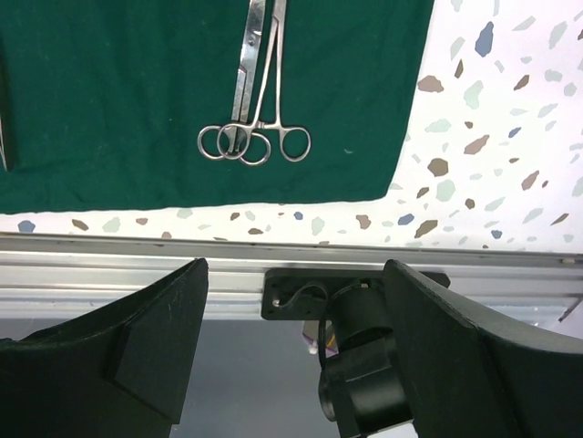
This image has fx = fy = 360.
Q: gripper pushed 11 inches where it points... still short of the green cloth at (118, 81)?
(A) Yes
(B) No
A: (B) No
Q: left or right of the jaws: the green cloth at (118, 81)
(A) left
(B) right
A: (A) left
